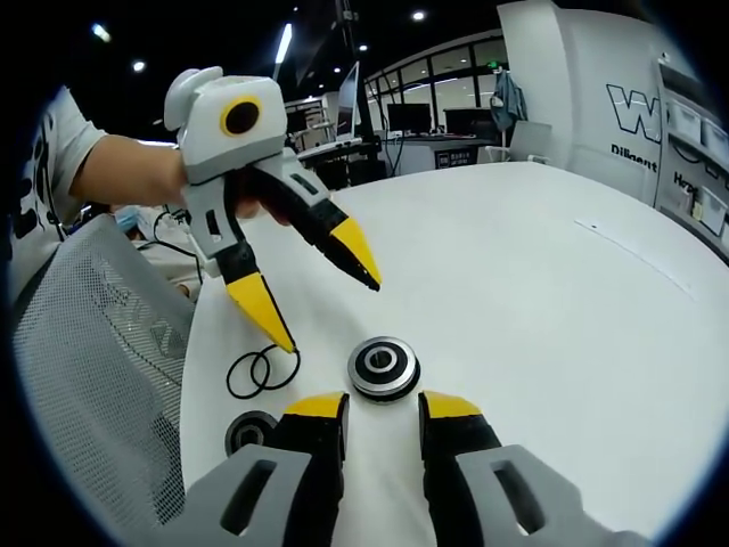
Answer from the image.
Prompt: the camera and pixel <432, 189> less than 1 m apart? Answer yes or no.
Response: Yes.

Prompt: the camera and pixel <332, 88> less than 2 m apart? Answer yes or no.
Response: No.

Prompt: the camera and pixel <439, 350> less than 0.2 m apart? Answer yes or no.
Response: Yes.

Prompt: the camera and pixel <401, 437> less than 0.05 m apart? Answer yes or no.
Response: No.

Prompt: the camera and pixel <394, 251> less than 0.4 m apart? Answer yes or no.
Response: Yes.

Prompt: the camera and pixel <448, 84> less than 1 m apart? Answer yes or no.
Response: No.

